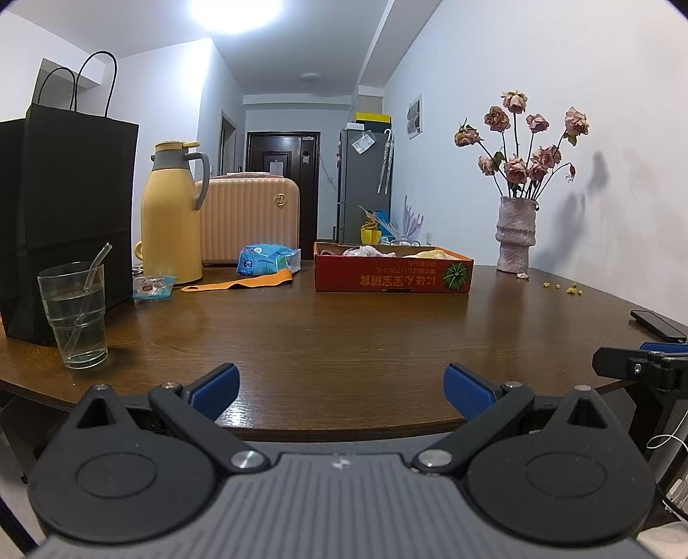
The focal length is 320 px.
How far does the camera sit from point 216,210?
786 millimetres

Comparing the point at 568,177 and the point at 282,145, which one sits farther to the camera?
the point at 282,145

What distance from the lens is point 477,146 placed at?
1.500m

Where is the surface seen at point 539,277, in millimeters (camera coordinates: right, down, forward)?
(605, -29, 858)

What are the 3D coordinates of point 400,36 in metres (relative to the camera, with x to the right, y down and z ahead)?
(0.525, -2.289, 2.246)

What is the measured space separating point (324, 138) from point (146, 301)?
4.917 metres

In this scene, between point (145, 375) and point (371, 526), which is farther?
point (145, 375)

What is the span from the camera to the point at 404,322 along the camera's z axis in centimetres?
46.7

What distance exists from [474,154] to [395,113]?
74.85 inches

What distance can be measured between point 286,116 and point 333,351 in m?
5.177

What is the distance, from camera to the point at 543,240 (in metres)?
1.028

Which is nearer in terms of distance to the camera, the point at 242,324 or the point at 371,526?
the point at 371,526

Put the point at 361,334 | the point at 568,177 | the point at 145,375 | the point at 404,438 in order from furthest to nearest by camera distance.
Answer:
the point at 568,177 → the point at 361,334 → the point at 145,375 → the point at 404,438

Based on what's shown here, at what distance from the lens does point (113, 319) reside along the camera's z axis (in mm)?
404

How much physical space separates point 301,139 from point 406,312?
4.943 metres

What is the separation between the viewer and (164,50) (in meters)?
2.276

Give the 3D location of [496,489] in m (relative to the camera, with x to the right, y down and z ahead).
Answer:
(0.028, 0.037, 0.046)

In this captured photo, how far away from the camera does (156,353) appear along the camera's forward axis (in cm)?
32.1

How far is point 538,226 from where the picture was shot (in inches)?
41.55

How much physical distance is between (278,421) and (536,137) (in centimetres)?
131.2

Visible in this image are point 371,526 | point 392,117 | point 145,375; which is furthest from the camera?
point 392,117

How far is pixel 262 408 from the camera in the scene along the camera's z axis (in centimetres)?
24.9

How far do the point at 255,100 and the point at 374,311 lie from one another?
4981mm
